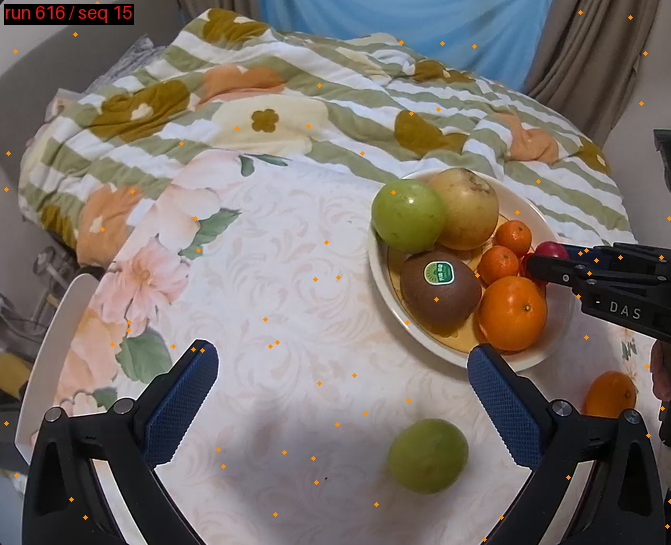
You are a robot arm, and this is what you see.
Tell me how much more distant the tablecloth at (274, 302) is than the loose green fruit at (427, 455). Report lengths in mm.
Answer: 92
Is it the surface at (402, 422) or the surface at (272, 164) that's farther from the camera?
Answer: surface at (272, 164)
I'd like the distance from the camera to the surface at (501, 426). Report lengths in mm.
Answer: 76
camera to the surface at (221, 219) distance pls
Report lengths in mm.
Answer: 273
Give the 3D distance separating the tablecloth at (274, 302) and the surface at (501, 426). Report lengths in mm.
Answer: 191
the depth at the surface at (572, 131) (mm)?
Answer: 746
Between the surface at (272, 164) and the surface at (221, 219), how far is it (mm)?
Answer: 94
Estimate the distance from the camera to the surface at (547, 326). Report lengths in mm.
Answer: 206
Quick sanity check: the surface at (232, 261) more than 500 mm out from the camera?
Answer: No.
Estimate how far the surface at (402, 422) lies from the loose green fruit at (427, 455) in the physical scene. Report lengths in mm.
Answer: 50
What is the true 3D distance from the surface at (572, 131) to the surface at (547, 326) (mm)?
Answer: 1055
